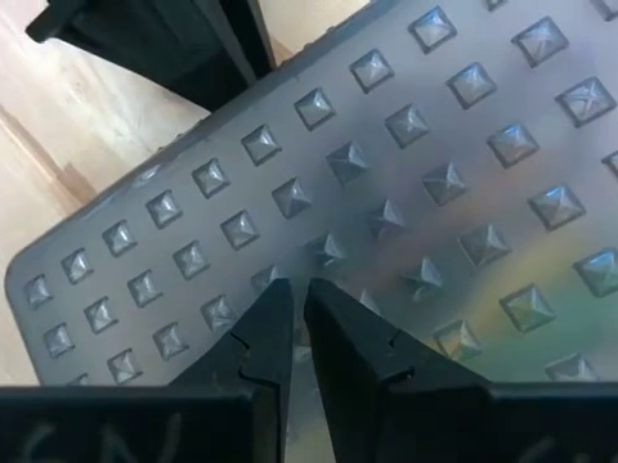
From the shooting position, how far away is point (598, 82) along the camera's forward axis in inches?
4.42

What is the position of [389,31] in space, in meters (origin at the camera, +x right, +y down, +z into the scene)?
(0.023, -0.059, 0.125)

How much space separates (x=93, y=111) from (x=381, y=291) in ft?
0.530

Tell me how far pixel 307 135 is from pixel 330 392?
0.073 m

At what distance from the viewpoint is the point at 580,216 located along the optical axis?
4.44 inches

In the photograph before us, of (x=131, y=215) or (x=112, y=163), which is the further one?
(x=112, y=163)

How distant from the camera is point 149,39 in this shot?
12.3 cm

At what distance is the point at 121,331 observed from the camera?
13.2 centimetres

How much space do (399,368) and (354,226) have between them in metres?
0.061

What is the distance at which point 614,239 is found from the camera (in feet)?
0.368

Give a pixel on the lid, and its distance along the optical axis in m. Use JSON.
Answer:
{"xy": [336, 251], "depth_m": 0.121}

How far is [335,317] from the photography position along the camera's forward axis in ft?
0.271

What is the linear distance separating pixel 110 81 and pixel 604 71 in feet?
0.619

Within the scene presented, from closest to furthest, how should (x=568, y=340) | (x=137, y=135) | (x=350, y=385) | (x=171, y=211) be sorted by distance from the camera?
(x=350, y=385), (x=568, y=340), (x=171, y=211), (x=137, y=135)

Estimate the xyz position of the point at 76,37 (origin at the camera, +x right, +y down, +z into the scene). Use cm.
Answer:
(-7.2, -6.0, 12.2)

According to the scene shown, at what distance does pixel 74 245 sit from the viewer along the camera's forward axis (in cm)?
13.8

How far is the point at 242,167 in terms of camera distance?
0.128m

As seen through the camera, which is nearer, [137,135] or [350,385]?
[350,385]
